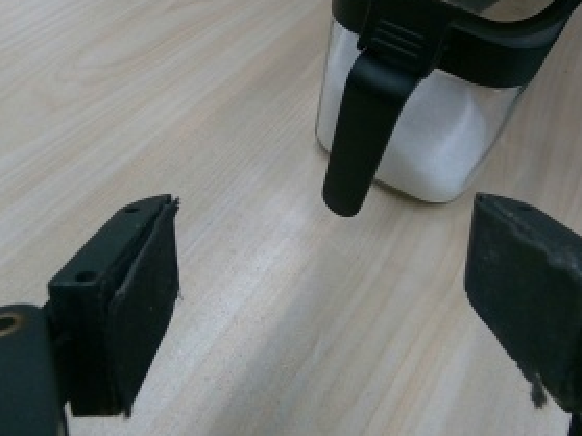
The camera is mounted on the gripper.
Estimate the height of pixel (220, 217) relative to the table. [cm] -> 0.0 centimetres.
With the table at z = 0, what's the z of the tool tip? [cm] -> 6.2 centimetres.
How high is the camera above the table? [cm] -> 15.4 centimetres.
